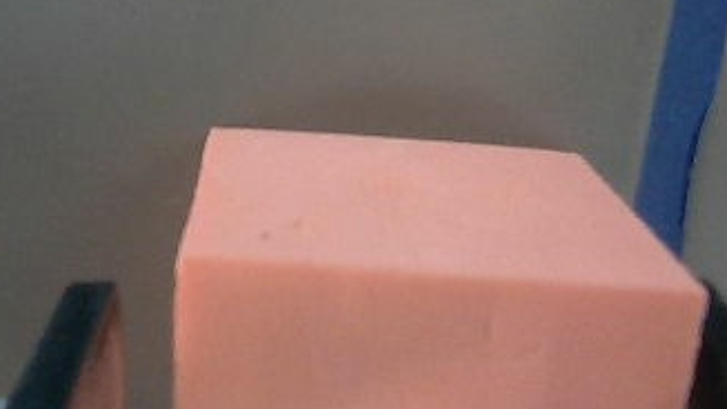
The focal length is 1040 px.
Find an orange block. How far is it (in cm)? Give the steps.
Pixel: (439, 338)
Edges: (177, 366), (685, 391)
Apparent span = sqrt((685 - 177)^2 + (391 - 366)^2) = 509 px
Physical span: about 5.9 cm
Distance from the camera = focal length * physical span / apparent span = 1040 * 5.9 / 509 = 12.1 cm
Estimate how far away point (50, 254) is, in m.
0.18
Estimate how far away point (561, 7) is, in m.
0.17
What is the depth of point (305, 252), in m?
0.12
